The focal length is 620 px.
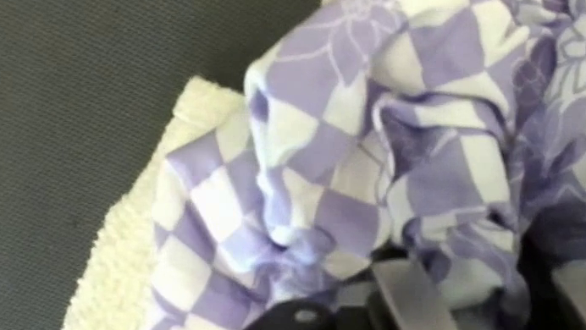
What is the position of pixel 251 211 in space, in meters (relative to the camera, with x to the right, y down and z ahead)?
(-0.009, 0.011, 0.143)

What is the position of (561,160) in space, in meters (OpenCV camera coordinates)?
(0.058, -0.001, 0.130)

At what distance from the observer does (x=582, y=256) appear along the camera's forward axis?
5.17 inches

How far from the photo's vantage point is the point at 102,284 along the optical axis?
7.12 inches

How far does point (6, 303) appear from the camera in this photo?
22.9cm

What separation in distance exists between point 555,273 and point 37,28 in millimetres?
165

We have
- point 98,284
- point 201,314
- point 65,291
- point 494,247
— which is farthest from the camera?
point 65,291

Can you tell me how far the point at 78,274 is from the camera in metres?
0.222

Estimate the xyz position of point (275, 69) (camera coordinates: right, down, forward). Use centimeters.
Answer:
(-0.3, -2.0, 13.0)

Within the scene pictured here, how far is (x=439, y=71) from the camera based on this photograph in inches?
5.06

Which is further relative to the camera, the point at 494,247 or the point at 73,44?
the point at 73,44

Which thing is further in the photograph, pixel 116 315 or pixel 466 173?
pixel 116 315

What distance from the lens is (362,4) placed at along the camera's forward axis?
130 millimetres

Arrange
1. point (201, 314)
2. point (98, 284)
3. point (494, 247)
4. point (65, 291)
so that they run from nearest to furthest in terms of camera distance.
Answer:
1. point (494, 247)
2. point (201, 314)
3. point (98, 284)
4. point (65, 291)

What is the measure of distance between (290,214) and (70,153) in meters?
0.108

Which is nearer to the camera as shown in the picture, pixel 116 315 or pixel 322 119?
pixel 322 119

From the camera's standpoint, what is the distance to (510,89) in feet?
0.418

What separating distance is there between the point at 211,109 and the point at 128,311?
0.198ft

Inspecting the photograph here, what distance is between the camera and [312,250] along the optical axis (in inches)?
5.11

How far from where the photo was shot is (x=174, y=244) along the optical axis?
5.97 inches

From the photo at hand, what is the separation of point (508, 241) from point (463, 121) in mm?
26

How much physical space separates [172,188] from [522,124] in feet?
0.273

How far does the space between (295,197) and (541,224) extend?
0.056 metres
